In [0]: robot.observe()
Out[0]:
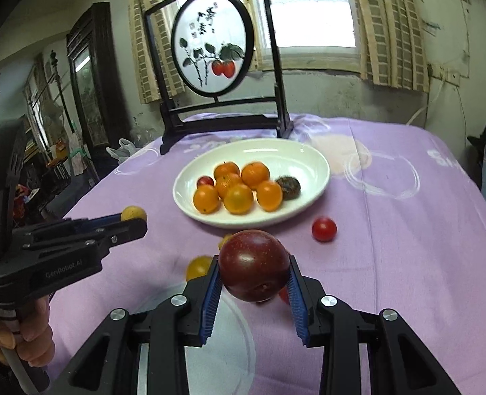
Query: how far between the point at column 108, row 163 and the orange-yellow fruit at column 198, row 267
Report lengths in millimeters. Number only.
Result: 1746
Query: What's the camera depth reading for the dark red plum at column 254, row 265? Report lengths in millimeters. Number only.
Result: 93
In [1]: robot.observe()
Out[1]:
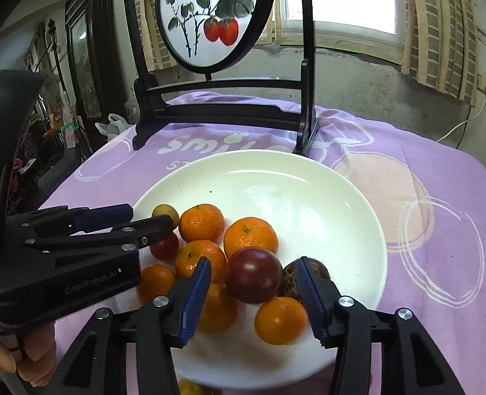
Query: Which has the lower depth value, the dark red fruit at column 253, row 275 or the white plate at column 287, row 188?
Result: dark red fruit
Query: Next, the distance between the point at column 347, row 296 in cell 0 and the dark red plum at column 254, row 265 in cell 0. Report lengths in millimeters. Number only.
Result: 143
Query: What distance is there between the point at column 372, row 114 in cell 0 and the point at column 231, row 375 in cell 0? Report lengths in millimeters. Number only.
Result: 1155
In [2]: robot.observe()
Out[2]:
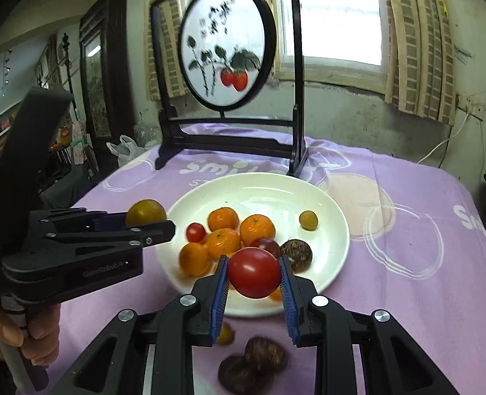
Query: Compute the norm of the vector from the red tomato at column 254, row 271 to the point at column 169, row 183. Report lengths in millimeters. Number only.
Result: 367
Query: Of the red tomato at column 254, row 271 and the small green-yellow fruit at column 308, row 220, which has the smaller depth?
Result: red tomato
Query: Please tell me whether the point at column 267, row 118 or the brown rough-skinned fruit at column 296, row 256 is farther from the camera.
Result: point at column 267, row 118
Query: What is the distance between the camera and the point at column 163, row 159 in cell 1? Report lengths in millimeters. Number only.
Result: 330
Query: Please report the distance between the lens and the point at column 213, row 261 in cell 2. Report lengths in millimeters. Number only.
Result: 239
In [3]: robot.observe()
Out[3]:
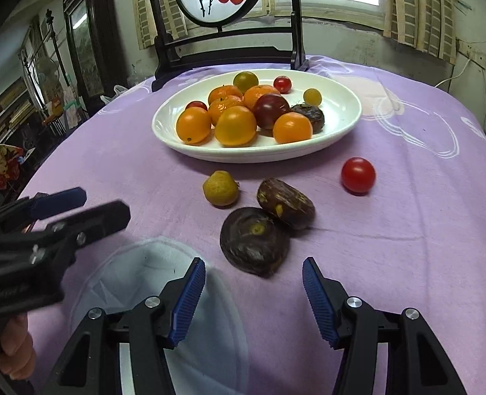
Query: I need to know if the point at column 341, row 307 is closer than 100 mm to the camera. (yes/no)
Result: yes
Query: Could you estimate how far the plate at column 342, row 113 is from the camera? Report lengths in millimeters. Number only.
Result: 219
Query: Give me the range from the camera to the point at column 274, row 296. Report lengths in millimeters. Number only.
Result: 115
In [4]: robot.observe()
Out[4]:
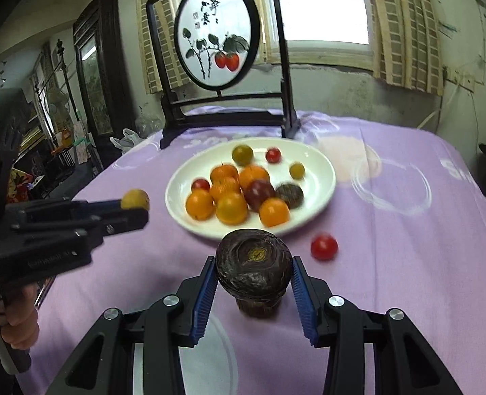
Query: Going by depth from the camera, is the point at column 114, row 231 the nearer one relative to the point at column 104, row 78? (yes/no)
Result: yes
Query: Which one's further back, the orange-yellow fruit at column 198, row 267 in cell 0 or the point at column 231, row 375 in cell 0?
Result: orange-yellow fruit at column 198, row 267 in cell 0
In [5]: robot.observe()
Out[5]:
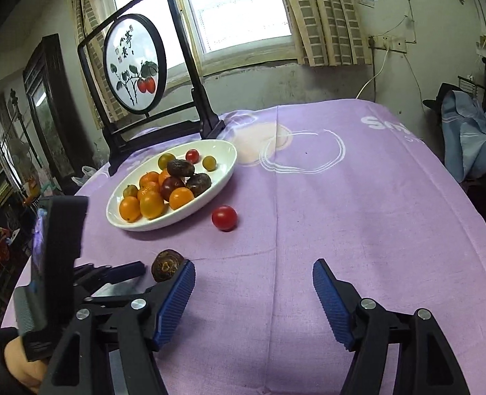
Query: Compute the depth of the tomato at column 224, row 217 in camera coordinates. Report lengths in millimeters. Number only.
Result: 244
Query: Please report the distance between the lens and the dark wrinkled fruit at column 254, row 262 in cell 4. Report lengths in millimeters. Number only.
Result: 105
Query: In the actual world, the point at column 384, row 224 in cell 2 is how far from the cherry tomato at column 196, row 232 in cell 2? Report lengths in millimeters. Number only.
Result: 275
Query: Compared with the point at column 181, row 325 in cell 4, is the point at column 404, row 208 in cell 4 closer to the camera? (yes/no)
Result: no
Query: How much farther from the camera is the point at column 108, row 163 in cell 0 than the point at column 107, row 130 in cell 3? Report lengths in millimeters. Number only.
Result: 1180
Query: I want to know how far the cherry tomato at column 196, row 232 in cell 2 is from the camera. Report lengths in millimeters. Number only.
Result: 269
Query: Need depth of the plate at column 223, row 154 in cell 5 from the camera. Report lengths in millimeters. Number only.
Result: 379
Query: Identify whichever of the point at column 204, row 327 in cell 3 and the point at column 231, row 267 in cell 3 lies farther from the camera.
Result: point at column 231, row 267 in cell 3
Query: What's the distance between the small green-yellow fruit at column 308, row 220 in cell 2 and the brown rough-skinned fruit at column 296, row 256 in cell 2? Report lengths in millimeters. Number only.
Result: 67
